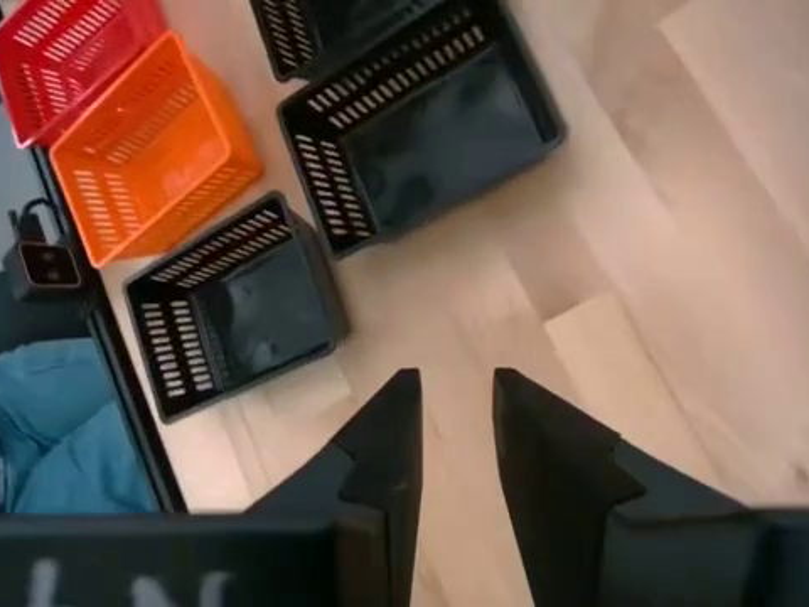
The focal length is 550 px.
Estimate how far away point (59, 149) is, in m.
0.427
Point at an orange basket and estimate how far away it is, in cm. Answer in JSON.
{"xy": [154, 159], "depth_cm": 47.0}
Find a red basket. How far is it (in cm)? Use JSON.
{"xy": [64, 44], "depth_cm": 49.7}
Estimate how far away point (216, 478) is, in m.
0.447
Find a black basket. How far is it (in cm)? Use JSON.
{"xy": [432, 118], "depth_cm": 37.6}
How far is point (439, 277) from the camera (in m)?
0.376
